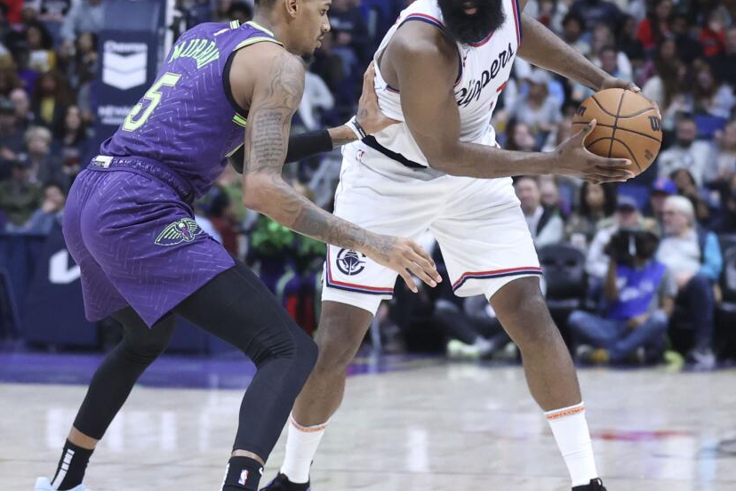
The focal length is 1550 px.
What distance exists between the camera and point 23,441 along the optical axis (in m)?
7.29

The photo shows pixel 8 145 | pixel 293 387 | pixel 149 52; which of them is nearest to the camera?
pixel 293 387

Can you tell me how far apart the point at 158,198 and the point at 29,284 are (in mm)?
9779

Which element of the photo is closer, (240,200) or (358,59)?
(240,200)

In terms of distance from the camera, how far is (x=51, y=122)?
15.9 meters

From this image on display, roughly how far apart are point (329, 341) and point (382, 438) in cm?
233

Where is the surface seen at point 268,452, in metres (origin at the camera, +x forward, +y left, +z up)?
(4.64, 0.30, -0.62)

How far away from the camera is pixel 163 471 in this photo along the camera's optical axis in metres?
6.42

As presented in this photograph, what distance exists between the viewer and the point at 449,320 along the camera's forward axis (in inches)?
521

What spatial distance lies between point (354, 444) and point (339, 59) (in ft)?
29.9

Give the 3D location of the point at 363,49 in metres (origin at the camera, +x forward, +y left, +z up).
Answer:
(16.66, 0.05, 2.11)

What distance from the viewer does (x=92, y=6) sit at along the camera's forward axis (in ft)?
55.9

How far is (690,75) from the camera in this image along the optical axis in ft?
50.5

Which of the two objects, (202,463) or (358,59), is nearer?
(202,463)

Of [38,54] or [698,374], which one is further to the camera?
[38,54]

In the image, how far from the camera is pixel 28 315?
41.9ft

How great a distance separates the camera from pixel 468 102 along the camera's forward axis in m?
5.21

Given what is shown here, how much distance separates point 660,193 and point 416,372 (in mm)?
3016

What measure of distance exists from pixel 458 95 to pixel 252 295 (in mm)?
1056

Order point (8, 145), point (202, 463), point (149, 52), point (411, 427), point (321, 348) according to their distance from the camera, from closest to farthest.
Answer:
1. point (321, 348)
2. point (202, 463)
3. point (411, 427)
4. point (149, 52)
5. point (8, 145)

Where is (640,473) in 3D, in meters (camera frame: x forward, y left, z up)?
(6.56, -1.15, -0.96)

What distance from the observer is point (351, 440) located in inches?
296

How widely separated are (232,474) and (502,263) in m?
1.27
